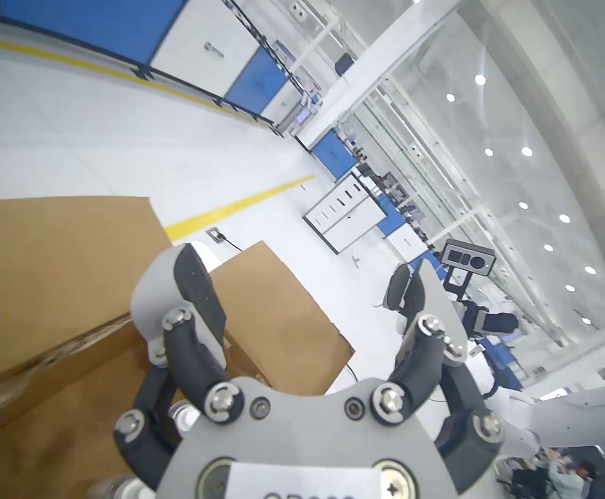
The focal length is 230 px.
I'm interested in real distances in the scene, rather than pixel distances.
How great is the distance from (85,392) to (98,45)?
2591 mm

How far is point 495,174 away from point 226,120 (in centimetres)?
743.9

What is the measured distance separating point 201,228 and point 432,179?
7.925 m

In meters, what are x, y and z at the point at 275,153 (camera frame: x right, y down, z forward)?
(-0.519, -1.619, 3.774)

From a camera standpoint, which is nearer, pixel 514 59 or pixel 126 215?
pixel 126 215

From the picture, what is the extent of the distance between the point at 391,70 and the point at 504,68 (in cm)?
229.6

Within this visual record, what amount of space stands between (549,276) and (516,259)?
1.213 metres

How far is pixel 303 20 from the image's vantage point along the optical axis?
534.4cm

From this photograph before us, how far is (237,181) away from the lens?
226.7cm

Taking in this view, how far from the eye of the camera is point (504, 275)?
23.275ft

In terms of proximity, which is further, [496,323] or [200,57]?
[200,57]

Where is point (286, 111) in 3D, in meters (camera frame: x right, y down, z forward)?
(-0.418, -2.862, 4.604)

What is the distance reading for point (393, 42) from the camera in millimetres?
4591

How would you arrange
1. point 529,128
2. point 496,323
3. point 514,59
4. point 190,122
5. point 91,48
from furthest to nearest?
point 529,128 → point 514,59 → point 190,122 → point 91,48 → point 496,323

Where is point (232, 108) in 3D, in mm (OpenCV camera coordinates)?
(-1180, -2238, 3514)

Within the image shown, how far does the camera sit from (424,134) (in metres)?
6.675

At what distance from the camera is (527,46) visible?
3.369 m

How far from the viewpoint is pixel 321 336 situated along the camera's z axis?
344 mm

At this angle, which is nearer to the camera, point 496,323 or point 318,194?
point 496,323

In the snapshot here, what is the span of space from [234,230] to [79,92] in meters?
1.343

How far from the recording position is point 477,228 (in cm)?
725.4

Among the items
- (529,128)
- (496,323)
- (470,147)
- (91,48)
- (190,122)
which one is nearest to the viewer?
(496,323)

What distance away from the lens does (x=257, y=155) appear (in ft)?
10.236
